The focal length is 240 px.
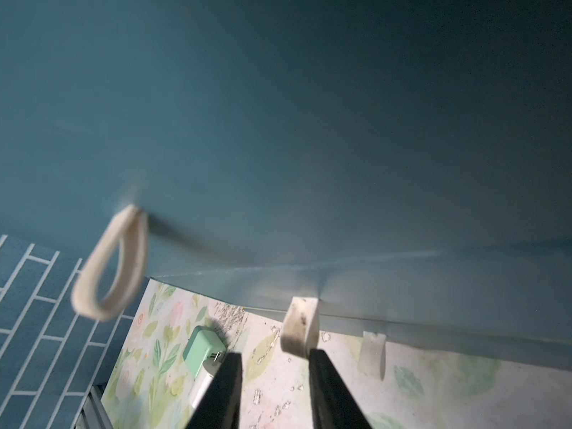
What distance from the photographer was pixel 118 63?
3.0 cm

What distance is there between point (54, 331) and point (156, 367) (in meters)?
0.30

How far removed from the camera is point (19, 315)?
427 mm

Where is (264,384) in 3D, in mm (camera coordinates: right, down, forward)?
(-22, 153, 229)

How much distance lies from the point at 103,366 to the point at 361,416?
0.69m

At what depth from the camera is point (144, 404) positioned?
34.3 cm

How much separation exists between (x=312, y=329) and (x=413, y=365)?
10.8cm

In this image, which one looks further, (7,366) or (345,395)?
(7,366)

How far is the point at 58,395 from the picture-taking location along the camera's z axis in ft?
1.50

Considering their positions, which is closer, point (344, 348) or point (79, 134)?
point (79, 134)

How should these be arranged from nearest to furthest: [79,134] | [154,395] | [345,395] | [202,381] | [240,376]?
[79,134] → [345,395] → [240,376] → [202,381] → [154,395]

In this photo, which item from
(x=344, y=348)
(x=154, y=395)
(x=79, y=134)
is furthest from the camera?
(x=154, y=395)

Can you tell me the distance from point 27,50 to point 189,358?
0.32 meters

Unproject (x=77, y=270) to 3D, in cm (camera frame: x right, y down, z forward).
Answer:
(-46.7, 11.7, 49.6)

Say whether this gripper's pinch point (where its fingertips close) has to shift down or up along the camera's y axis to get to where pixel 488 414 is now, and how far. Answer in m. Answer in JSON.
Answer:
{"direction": "down", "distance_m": 0.048}

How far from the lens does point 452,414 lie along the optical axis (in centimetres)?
14.5

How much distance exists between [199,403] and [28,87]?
0.241ft

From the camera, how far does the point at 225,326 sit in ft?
0.98

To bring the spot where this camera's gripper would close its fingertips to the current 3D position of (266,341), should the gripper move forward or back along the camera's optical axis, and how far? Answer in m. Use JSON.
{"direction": "forward", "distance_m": 0.155}

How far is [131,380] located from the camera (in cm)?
39.8

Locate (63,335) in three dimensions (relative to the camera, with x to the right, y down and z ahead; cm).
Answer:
(-47.8, 24.2, 47.0)

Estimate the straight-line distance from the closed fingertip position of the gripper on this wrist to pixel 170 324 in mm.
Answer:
373

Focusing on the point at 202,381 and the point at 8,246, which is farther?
the point at 8,246

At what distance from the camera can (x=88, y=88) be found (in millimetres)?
32

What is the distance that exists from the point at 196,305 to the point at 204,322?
1.64 inches

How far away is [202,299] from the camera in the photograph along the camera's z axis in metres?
0.36

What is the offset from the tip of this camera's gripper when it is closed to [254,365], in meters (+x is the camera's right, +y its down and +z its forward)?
(-0.026, 0.094, 0.151)
